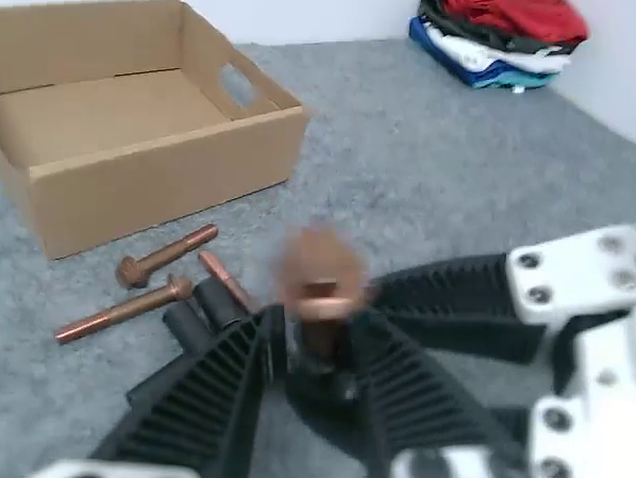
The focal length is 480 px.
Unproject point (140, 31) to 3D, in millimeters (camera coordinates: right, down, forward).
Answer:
(-153, -179, 417)

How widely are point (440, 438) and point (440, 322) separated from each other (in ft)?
0.19

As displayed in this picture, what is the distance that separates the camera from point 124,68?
0.43 metres

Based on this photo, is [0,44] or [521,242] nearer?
[0,44]

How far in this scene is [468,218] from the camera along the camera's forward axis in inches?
16.52

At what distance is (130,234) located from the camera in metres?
0.31

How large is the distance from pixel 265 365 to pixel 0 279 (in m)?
0.23

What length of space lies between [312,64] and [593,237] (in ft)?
1.56

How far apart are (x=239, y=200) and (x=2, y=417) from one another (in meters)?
0.20

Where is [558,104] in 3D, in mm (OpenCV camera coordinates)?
(320, -178, 642)

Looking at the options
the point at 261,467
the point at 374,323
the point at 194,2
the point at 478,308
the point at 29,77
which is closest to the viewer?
the point at 374,323

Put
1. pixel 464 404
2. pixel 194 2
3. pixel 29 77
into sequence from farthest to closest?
pixel 194 2 > pixel 29 77 > pixel 464 404

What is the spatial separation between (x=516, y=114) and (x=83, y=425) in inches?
21.99

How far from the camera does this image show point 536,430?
100 millimetres

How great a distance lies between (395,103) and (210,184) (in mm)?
281

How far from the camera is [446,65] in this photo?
63.3cm

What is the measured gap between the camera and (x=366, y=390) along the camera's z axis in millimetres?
95

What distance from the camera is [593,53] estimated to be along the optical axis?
0.62 metres

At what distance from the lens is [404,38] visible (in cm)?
66.8

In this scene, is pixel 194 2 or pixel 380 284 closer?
pixel 380 284

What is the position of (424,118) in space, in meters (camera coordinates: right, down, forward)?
(0.117, -0.131, 0.525)

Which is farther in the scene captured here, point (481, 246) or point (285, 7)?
point (285, 7)

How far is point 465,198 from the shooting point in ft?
1.44
